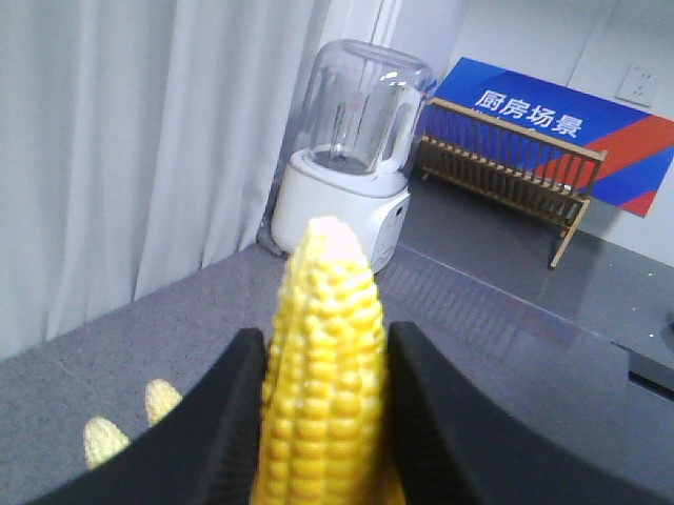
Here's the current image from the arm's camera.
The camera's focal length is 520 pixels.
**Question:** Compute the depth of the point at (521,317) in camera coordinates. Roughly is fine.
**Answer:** 37 inches.

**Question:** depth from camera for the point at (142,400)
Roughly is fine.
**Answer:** 22 inches.

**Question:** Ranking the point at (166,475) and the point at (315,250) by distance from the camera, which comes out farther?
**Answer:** The point at (315,250).

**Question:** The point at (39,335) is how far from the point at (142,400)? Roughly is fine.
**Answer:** 6 inches.

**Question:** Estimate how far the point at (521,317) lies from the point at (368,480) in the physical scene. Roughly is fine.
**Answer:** 36 inches.

